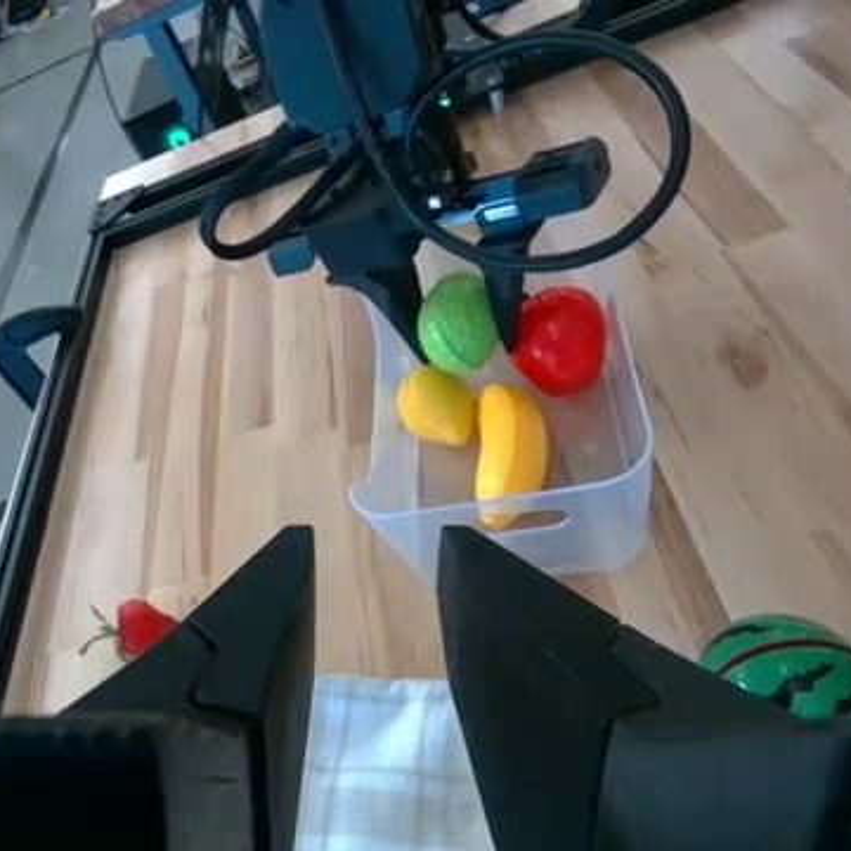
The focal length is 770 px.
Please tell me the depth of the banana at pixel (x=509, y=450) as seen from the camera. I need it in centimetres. 41.8 centimetres
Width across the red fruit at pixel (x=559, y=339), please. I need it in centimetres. 5.0 centimetres
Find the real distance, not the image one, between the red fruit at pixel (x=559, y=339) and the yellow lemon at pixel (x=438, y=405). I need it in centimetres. 7.7 centimetres
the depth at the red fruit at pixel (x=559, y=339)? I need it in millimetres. 427 millimetres
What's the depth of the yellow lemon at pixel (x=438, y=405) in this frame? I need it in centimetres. 44.9 centimetres
